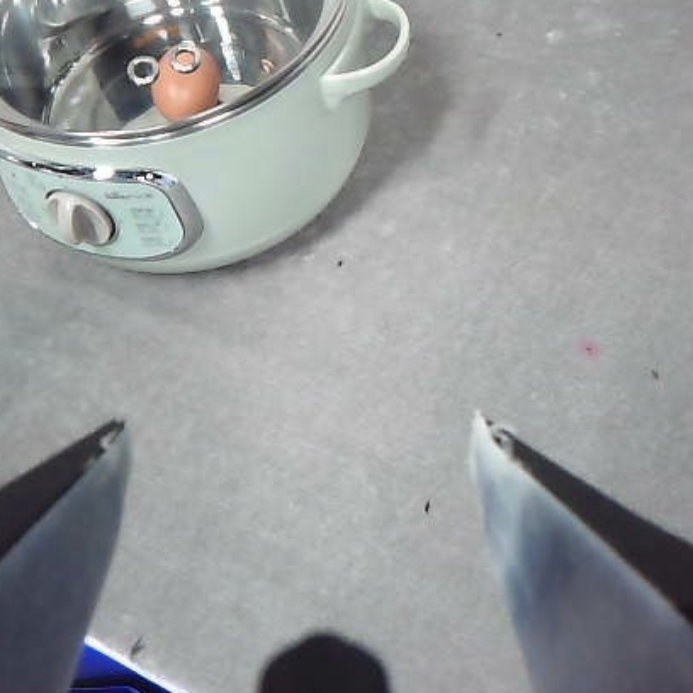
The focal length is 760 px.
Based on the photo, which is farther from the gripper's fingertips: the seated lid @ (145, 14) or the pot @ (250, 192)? The seated lid.
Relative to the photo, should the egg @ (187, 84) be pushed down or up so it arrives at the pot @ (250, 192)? Down.
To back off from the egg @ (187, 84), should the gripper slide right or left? Right.
